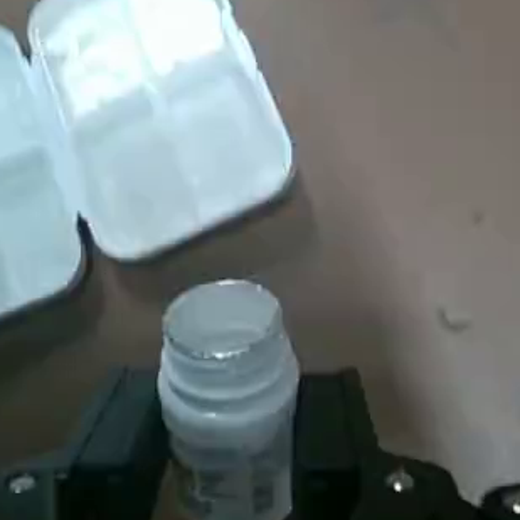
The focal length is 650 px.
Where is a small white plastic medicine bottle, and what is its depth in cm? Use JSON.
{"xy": [222, 367], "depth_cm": 12.1}
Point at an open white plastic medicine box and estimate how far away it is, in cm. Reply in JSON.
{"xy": [53, 184], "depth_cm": 23.0}
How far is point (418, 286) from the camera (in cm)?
22.2
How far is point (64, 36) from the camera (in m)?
0.245
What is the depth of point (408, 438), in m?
0.210
